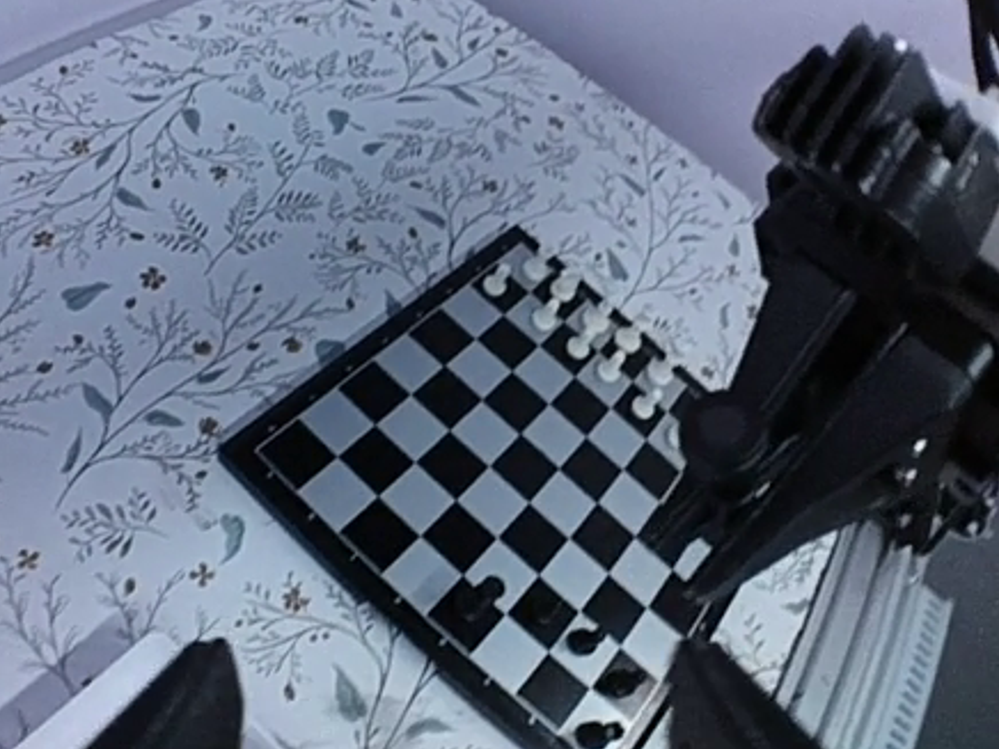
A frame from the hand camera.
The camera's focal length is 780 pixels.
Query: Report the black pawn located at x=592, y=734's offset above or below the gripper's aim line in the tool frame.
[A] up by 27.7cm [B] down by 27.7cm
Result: B
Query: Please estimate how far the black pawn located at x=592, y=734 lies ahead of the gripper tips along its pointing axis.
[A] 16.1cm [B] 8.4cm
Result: A
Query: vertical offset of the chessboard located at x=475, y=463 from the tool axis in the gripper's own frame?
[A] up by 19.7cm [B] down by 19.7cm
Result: B
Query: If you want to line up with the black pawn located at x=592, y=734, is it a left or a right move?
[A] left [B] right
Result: B
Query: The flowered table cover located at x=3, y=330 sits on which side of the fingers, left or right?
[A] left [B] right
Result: A
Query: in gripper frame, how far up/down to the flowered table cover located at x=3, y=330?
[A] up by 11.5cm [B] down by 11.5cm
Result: B
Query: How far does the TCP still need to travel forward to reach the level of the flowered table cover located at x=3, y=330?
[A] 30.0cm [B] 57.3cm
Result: A
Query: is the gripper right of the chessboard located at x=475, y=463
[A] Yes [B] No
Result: B
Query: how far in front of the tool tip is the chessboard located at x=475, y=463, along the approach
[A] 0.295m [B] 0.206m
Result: A
